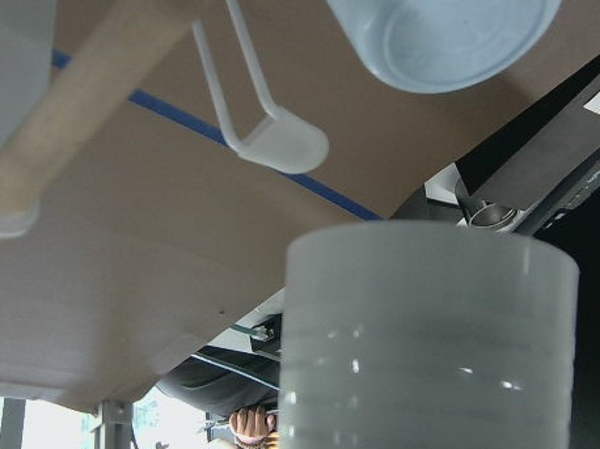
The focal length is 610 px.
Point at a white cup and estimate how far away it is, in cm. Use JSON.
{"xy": [430, 330], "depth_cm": 10.9}
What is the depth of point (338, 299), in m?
0.12
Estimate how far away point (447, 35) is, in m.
0.16
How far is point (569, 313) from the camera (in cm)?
12.7
